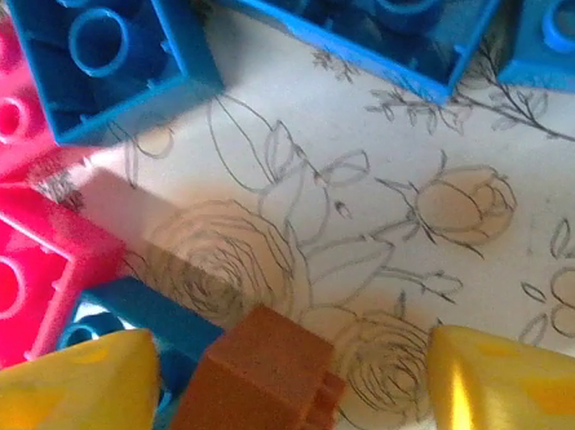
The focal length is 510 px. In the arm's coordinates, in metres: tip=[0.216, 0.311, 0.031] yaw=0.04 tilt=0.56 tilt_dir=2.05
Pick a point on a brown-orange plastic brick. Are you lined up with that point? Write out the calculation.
Brown-orange plastic brick: pixel (251, 397)
Where the gripper would land: (293, 354)
Error right in the picture ~ -0.003 m
Error up in the picture ~ -0.003 m
Picture right, in the arm's axes = (cos(yaw), sin(yaw)) = (cos(0.04), sin(0.04)) = (0.999, 0.040)
Picture up, in the arm's axes = (-sin(yaw), cos(yaw)) = (-0.040, 0.999)
Move = error right * picture right + error up * picture up = -0.003 * (0.999, 0.040) + (-0.003) * (-0.040, 0.999) = (-0.003, -0.003) m
New position = tip + move = (0.216, 0.311) + (-0.003, -0.003) = (0.213, 0.308) m
Distance to move = sqrt((-0.003)**2 + (-0.003)**2) = 0.004 m
Lined up (within 0.02 m)? 0.004 < 0.02, so yes
